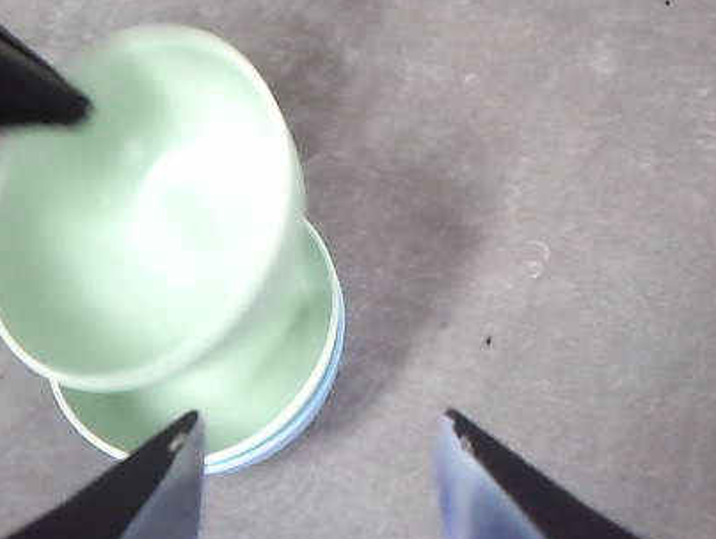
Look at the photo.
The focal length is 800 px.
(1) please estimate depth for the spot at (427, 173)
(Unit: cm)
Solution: Close to 44.9 cm.
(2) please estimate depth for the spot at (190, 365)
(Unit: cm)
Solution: Close to 29.7 cm.
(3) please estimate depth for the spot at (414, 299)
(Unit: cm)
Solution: Close to 41.4 cm.
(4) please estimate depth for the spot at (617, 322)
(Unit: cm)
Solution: Close to 39.1 cm.
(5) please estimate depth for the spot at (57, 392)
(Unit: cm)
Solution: Close to 33.8 cm.
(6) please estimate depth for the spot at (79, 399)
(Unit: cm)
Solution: Close to 34.9 cm.
